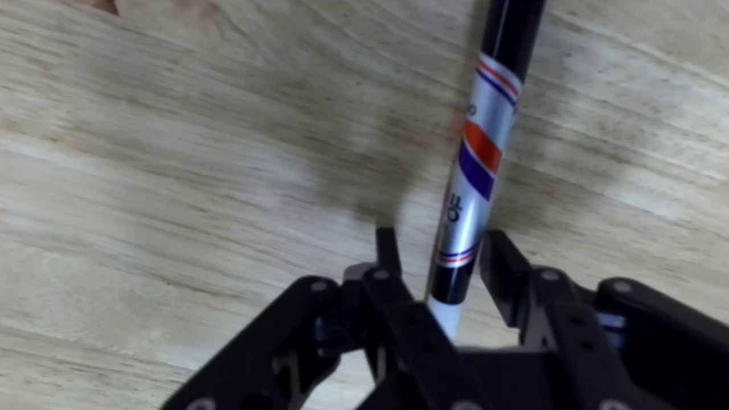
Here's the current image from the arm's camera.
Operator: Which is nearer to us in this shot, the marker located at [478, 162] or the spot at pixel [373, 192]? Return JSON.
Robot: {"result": "marker located at [478, 162]"}
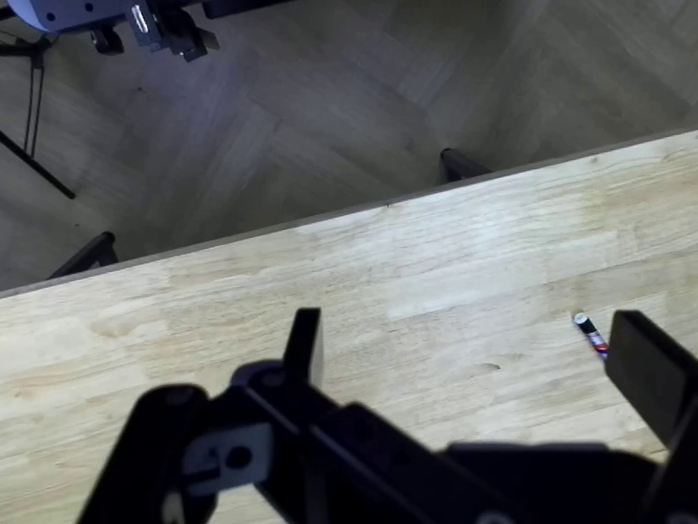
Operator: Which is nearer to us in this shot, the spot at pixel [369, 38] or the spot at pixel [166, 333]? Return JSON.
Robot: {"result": "spot at pixel [166, 333]"}
